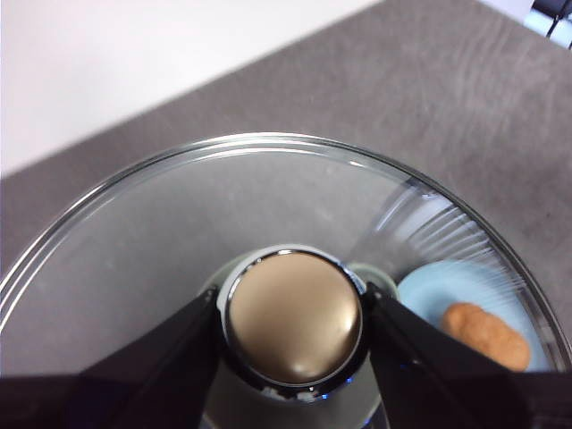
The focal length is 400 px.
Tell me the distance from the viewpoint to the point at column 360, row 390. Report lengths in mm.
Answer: 135 mm
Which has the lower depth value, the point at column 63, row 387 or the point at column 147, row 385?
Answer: the point at column 63, row 387
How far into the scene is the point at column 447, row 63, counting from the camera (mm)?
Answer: 760 mm
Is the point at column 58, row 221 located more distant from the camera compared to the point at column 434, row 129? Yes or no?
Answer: no
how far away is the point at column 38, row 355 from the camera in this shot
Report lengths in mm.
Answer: 467 mm
